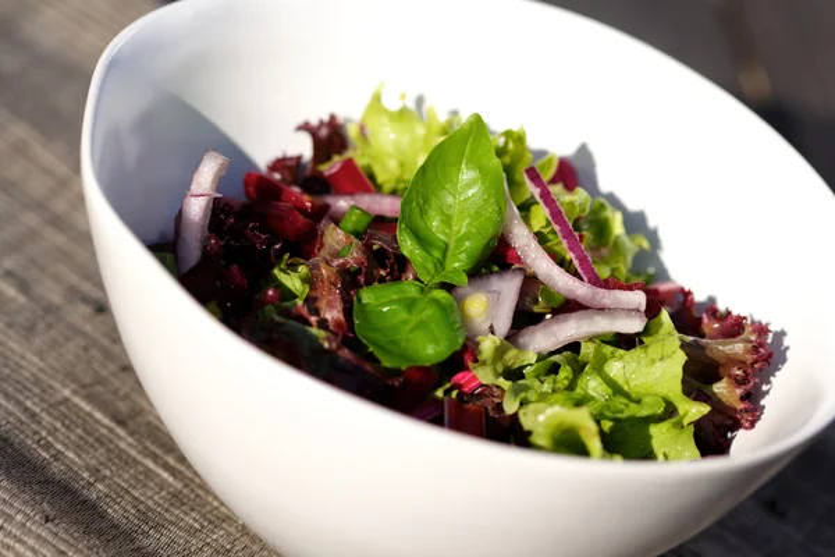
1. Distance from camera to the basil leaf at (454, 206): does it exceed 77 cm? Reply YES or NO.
NO.
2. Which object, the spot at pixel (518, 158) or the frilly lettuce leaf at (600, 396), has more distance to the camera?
The spot at pixel (518, 158).
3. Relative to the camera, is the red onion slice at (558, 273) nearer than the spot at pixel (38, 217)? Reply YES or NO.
YES.
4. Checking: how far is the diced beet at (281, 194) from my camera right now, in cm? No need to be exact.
40 cm.
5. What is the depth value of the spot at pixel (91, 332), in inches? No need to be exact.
16 in.
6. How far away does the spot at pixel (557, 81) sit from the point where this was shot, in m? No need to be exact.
0.43 m.
